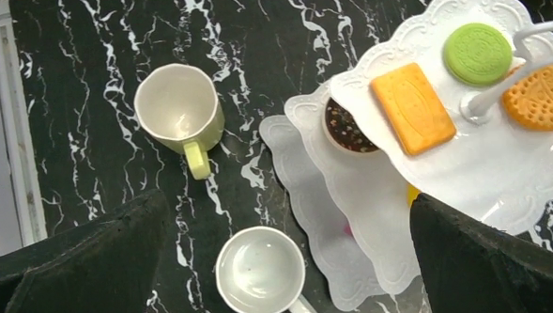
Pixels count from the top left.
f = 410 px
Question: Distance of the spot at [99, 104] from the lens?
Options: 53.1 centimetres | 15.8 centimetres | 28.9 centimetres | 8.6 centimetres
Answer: 53.1 centimetres

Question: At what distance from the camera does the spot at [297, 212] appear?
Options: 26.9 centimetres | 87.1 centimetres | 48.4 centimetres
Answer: 48.4 centimetres

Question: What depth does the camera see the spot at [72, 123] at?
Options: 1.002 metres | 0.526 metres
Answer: 0.526 metres

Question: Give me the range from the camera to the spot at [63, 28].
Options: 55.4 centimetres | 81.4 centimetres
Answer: 55.4 centimetres

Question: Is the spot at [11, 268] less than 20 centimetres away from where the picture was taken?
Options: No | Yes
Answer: Yes

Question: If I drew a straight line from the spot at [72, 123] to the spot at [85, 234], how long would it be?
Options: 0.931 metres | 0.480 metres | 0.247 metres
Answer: 0.480 metres

